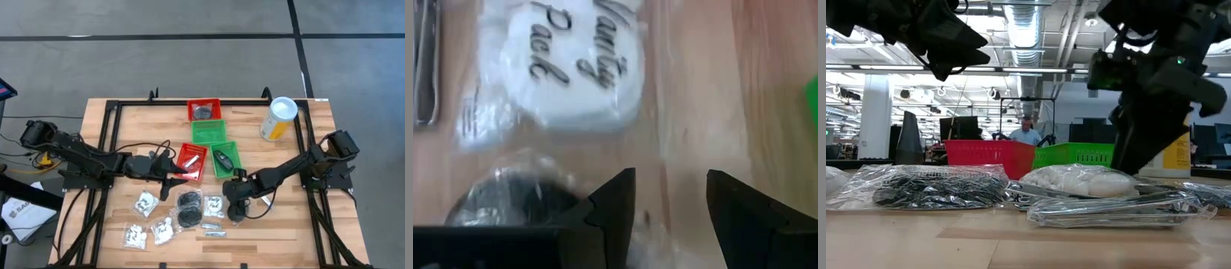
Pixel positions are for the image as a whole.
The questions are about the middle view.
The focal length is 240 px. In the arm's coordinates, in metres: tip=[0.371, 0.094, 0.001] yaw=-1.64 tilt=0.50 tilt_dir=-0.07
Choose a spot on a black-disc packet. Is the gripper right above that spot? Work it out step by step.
Black-disc packet: pixel (506, 201)
Where the gripper would land: (669, 176)
Gap right in the image ~ -0.080 m
Gap up in the image ~ -0.013 m
Image right, in the arm's axes = (cos(yaw), sin(yaw)) = (cos(-1.64), sin(-1.64)) = (-0.069, -0.998)
Image up, in the arm's axes = (-sin(yaw), cos(yaw)) = (0.998, -0.069)
Move = gap right * image right + gap up * image up = -0.080 * (-0.069, -0.998) + (-0.013) * (0.998, -0.069) = (-0.007, 0.081) m
Target = tip + move = (0.371, 0.094) + (-0.007, 0.081) = (0.364, 0.175) m
Length of the move = sqrt((-0.007)**2 + 0.081**2) = 0.081 m
Lined up (within 0.02 m)? 0.081 >= 0.02, so no
